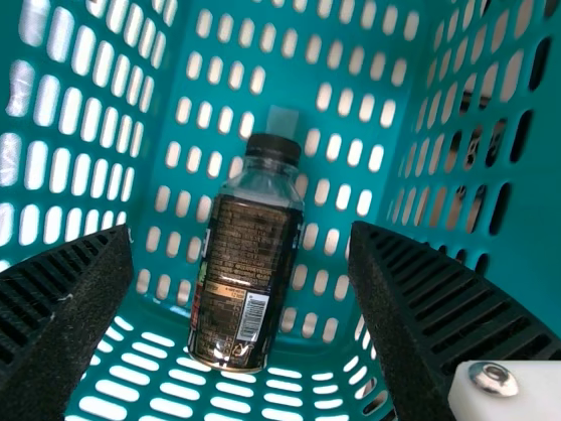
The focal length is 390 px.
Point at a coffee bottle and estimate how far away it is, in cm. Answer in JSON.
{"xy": [245, 273], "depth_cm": 25.0}
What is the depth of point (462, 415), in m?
0.066
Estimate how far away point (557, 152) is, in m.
0.151
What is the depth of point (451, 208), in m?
0.214
